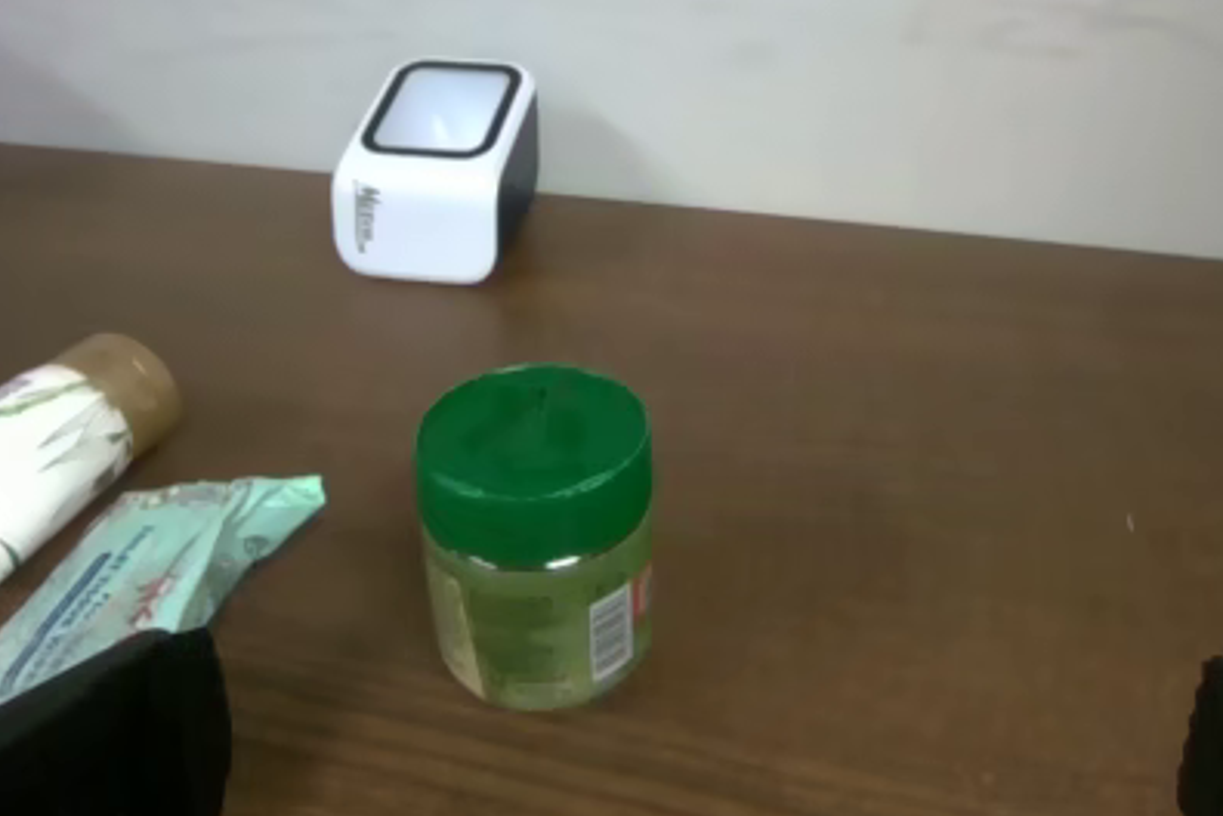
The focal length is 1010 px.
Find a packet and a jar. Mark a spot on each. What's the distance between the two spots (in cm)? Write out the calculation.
Packet: at (149, 573), depth ≈ 29.2 cm
Jar: at (532, 452), depth ≈ 27.4 cm
Offset in the image plane ≈ 12.2 cm
Depth offset = 29.2 − 27.4 = 1.8 cm
Distance = √(offset in the image plane² + depth offset²) = √(12.2² + 1.8²) = 12.3 cm
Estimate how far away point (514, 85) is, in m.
0.57
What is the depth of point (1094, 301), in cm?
54.2
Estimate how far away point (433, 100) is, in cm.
56.5
